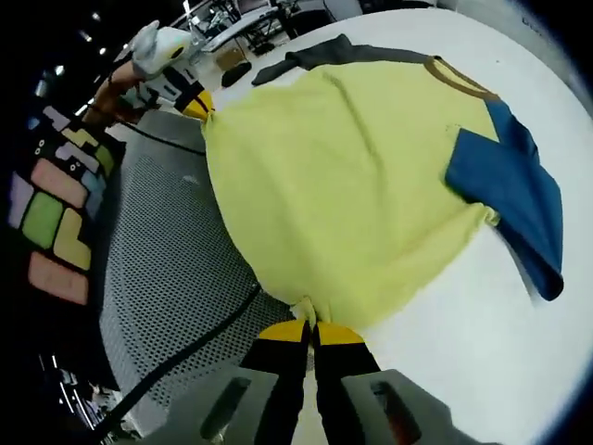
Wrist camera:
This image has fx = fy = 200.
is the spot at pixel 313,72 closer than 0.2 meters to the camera no
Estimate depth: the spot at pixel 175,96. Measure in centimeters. 18.5 centimeters
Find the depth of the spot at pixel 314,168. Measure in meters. 0.194 meters
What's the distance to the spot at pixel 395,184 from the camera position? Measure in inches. 6.4 inches
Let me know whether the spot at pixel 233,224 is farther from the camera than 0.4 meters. no
